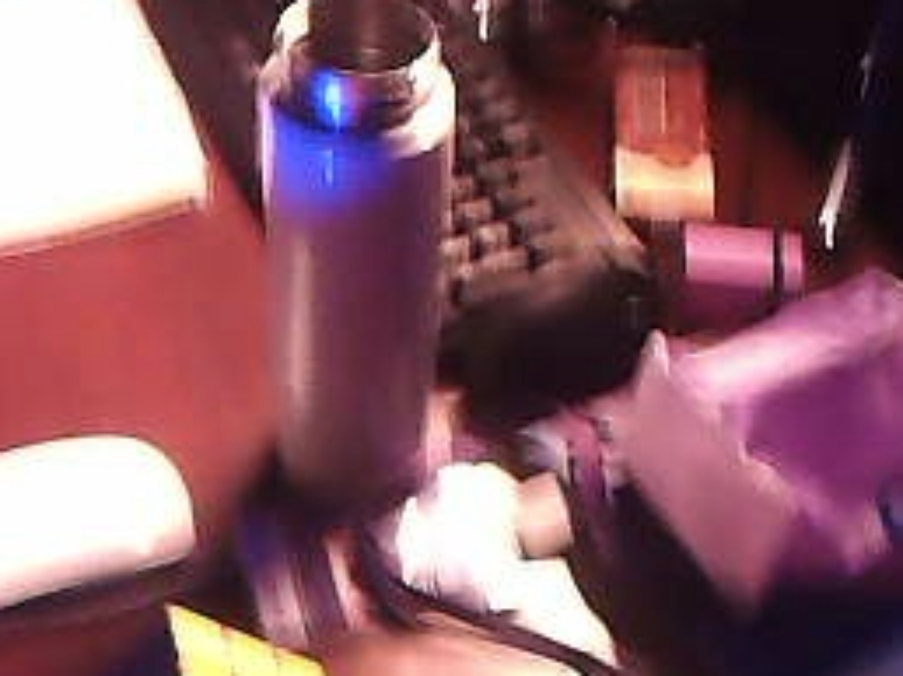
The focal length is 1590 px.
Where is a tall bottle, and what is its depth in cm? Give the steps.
Position in the image: (355, 89)
Endpoints: (267, 248), (439, 248)
Apparent size = 439 - 267 = 172 px
Real size: about 6.2 cm
Distance = focal length * real size / apparent size = 1590 * 6.2 / 172 = 57.3 cm
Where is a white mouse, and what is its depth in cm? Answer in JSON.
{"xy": [12, 527], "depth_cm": 61.2}
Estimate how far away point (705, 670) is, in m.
0.60
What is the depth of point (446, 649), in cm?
60.7
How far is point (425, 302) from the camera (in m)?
0.60
